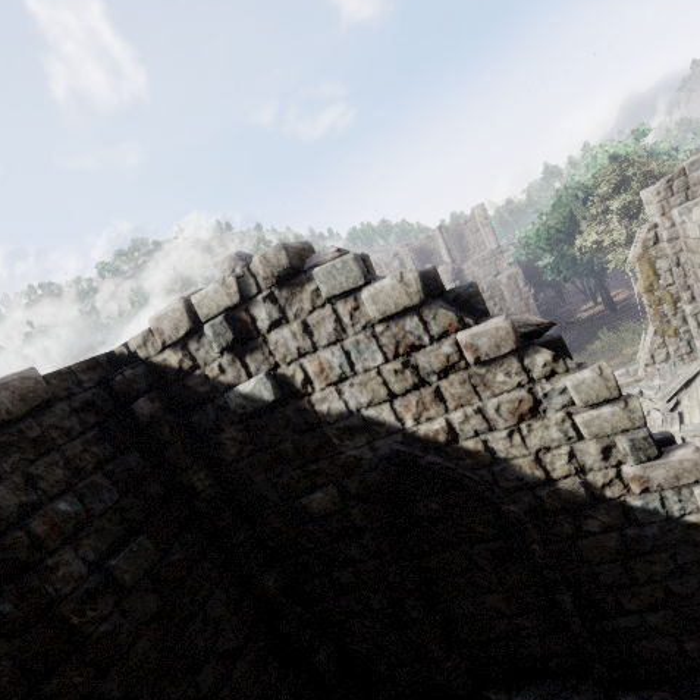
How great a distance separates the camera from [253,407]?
5.95m

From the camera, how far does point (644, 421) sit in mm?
4728

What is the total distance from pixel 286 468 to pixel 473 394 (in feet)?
8.64

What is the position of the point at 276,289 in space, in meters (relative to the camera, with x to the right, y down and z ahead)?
(-0.82, -0.68, 5.64)

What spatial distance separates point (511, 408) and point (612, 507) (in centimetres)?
168

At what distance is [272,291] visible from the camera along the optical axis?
18.6ft

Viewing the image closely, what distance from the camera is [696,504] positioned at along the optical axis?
479 cm

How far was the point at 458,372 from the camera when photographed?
522cm

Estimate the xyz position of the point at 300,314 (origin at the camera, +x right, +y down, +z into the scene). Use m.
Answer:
(-0.56, -0.39, 5.62)

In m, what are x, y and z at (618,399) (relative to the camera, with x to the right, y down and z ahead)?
(2.93, 0.55, 4.82)

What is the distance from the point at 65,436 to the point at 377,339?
3.53m

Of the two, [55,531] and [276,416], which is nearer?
[55,531]

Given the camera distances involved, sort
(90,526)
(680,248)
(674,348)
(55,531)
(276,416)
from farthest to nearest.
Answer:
(674,348) → (680,248) → (276,416) → (90,526) → (55,531)

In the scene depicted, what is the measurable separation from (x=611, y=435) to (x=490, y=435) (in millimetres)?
1312

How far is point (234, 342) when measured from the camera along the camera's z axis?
19.1 feet

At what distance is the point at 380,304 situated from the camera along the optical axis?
523 cm

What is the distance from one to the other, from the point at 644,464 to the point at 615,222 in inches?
902

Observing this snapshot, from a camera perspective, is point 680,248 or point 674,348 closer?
point 680,248

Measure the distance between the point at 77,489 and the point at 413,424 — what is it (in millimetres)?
3667

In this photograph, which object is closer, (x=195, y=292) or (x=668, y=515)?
(x=668, y=515)

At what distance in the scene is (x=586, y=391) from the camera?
4819 mm

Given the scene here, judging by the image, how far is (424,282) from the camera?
18.2ft

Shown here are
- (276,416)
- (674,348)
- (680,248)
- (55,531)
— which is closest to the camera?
(55,531)
